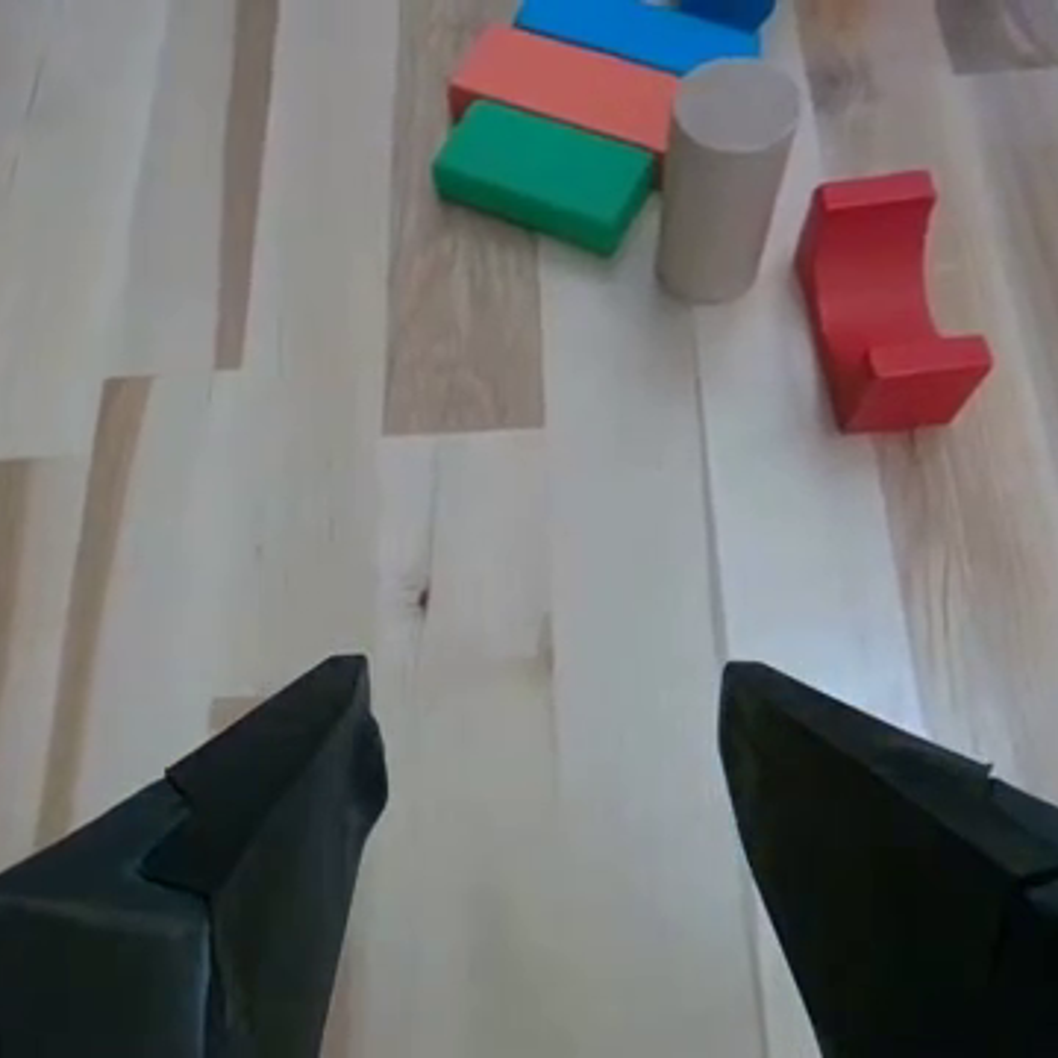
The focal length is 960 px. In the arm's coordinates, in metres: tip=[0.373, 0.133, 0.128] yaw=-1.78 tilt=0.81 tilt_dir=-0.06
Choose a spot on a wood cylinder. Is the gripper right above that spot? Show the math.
Wood cylinder: pixel (736, 98)
Spot straight below the gripper: (589, 841)
Error right in the image ≈ 0.047 m
Error up in the image ≈ 0.161 m
Image right, in the arm's axes = (cos(yaw), sin(yaw)) = (cos(-1.78), sin(-1.78)) = (-0.208, -0.978)
Image up, in the arm's axes = (-sin(yaw), cos(yaw)) = (0.978, -0.208)
Move = error right × image right + error up × image up = 0.047 × (-0.208, -0.978) + 0.161 × (0.978, -0.208) = (0.148, -0.079) m
New position = tip + move = (0.373, 0.133) + (0.148, -0.079) = (0.521, 0.054) m
Length of the move = √(0.148² + (-0.079)²) = 0.168 m
Lined up (within 0.02 m)? 0.168 ≥ 0.02, so no
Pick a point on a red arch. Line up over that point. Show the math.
Red arch: pixel (906, 371)
Spot straight below the gripper: (589, 841)
Error right in the image ≈ 0.082 m
Error up in the image ≈ 0.103 m
Image right, in the arm's axes = (cos(yaw), sin(yaw)) = (cos(-1.78), sin(-1.78)) = (-0.208, -0.978)
Image up, in the arm's axes = (-sin(yaw), cos(yaw)) = (0.978, -0.208)
Move = error right × image right + error up × image up = 0.082 × (-0.208, -0.978) + 0.103 × (0.978, -0.208) = (0.084, -0.102) m
New position = tip + move = (0.373, 0.133) + (0.084, -0.102) = (0.457, 0.031) m
Length of the move = √(0.084² + (-0.102)²) = 0.132 m
Lined up before the move (within 0.02 m)? 0.132 ≥ 0.02, so no
